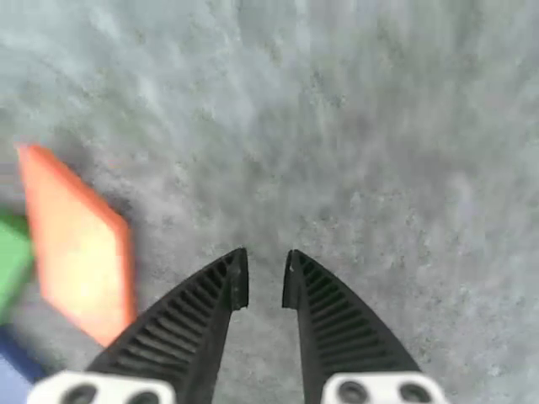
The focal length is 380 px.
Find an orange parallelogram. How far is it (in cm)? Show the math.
Location: (80, 244)
Opposite edges: (69, 168), (98, 343)
Span in pixels = sqrt((98 - 69)**2 + (343 - 168)**2) = 177 px
Actual span ~ 5.6 cm
Depth = focal length * actual span / span in pixels = 380 * 5.6 / 177 = 12.0 cm
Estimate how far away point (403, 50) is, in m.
0.115
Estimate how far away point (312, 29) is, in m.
0.112
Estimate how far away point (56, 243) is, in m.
0.114
